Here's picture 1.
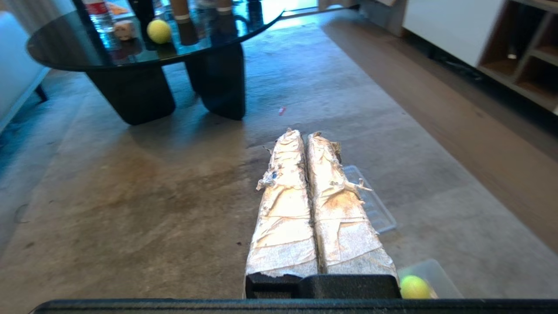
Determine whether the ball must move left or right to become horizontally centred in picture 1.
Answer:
right
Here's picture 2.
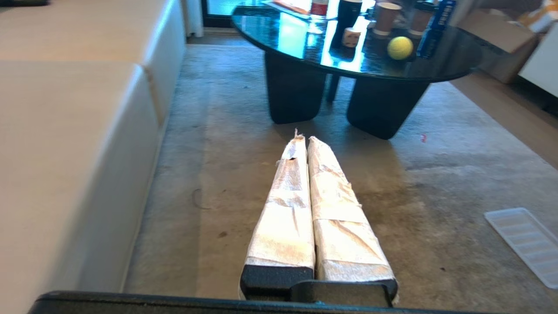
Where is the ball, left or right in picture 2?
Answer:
right
